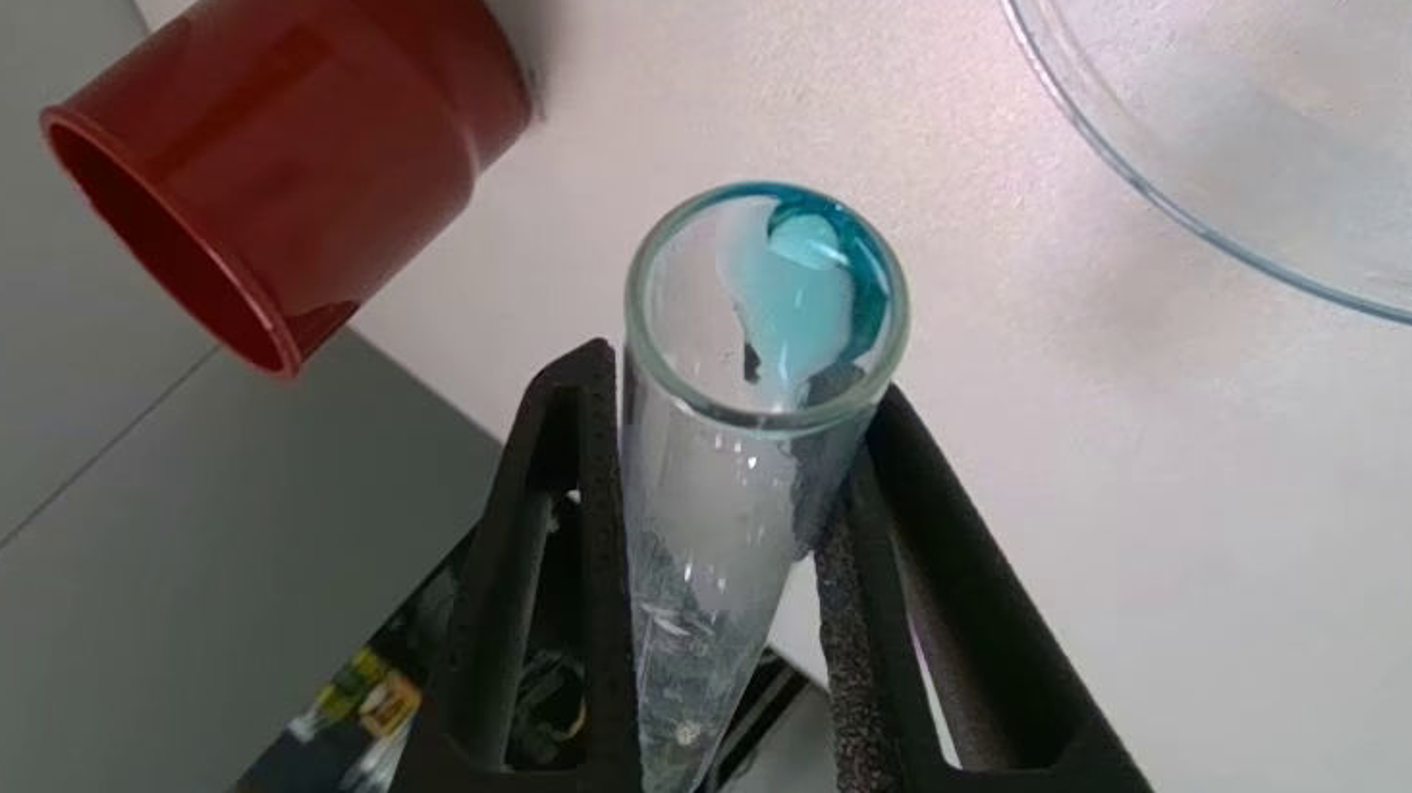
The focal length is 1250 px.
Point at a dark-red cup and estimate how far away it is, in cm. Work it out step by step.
Position in the image: (276, 147)
Endpoints: (197, 1), (418, 252)
Size in pixels = √((418 − 197)² + (252 − 1)²) = 334 px
Physical size ≈ 7.5 cm
Distance = focal length × physical size / size in pixels = 1250 × 7.5 / 334 = 28.1 cm
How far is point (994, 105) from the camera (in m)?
0.209
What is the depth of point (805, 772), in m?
2.964
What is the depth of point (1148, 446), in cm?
24.5
